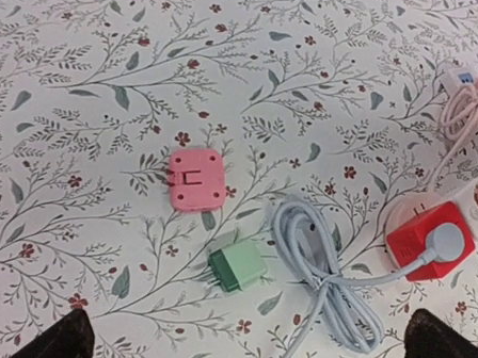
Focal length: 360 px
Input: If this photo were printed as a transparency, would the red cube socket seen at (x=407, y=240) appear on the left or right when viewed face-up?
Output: Right
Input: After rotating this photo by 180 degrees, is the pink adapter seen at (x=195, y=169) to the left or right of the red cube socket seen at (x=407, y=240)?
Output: Right
